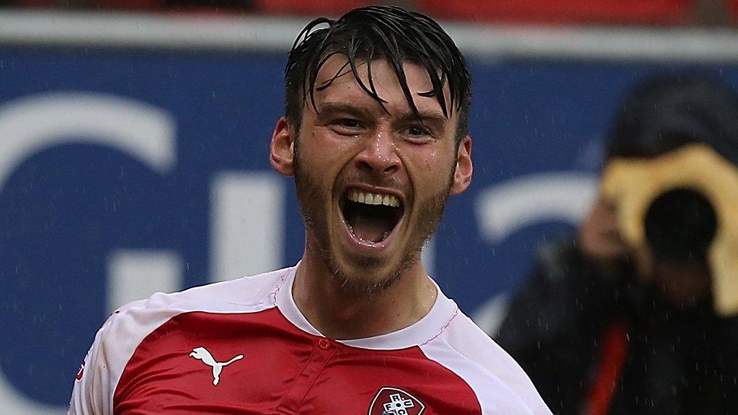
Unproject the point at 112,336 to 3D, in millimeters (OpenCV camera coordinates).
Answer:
(-491, 247, 4980)

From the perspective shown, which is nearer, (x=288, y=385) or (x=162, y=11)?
(x=288, y=385)

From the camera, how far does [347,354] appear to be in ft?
15.6

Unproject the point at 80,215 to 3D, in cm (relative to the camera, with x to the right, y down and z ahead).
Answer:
(-95, 2, 855)

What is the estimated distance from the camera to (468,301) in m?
8.84

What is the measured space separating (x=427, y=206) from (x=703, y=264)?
447cm

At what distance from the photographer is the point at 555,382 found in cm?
898

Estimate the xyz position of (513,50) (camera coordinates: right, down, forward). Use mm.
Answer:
(494, -538, 8883)

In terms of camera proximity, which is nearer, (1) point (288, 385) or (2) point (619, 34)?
(1) point (288, 385)

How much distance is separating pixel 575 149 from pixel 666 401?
934mm

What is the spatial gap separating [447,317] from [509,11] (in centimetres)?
419

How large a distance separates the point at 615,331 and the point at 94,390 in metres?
4.35

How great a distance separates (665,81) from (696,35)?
0.20 m

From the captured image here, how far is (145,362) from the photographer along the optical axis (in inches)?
191

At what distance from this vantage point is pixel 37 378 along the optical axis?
8.54 meters

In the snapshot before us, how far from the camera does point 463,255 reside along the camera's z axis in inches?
348

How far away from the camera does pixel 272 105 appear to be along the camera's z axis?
870 cm

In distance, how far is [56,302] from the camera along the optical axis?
8531 millimetres

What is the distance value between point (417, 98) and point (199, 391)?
66 cm

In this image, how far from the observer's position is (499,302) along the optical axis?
887 cm

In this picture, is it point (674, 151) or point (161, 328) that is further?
point (674, 151)
